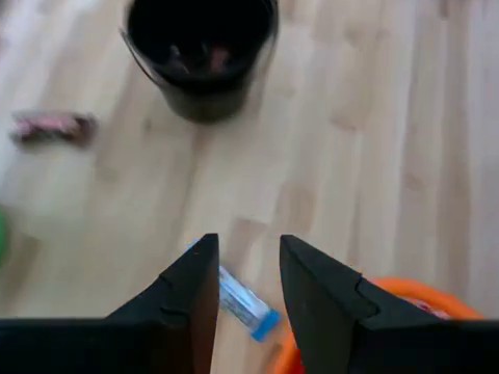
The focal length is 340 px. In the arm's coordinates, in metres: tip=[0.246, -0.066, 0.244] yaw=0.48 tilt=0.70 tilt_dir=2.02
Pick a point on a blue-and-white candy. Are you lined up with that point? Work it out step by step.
Blue-and-white candy: pixel (240, 302)
Going straight down, the gripper lands at: (224, 292)
Offset right in the image ≈ 0.016 m
Offset up in the image ≈ -0.009 m
Image right, in the arm's axes = (cos(yaw), sin(yaw)) = (cos(0.48), sin(0.48)) = (0.887, 0.462)
Image up, in the arm's axes = (-sin(yaw), cos(yaw)) = (-0.462, 0.887)
Move = offset right × image right + offset up × image up = 0.016 × (0.887, 0.462) + (-0.009) × (-0.462, 0.887) = (0.018, -0.001) m
Goal = tip + move = (0.246, -0.066) + (0.018, -0.001) = (0.264, -0.067) m
Distance to move = √(0.018² + (-0.001)²) = 0.018 m
Lined up (within 0.02 m)? 0.018 < 0.02, so yes
